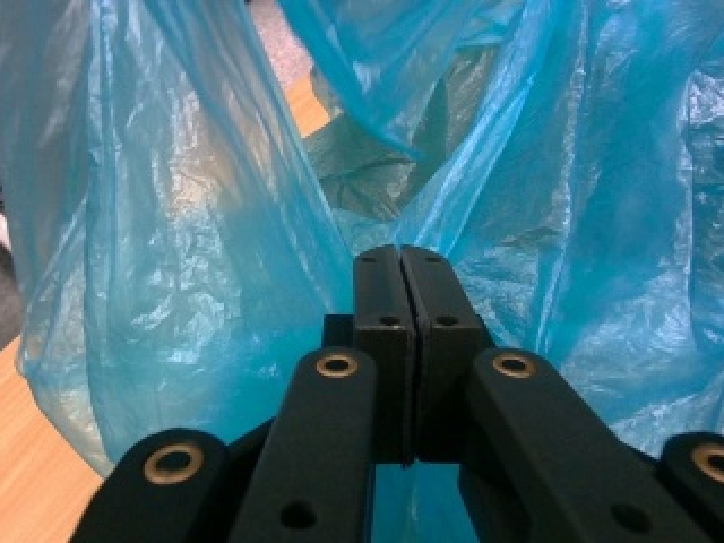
The actual distance between point (478, 424) and point (243, 451) is close to 3 centimeters.
From the lens, point (539, 378) is about 7 centimeters away.
The camera's distance to point (177, 464) comes out to 6 centimeters.
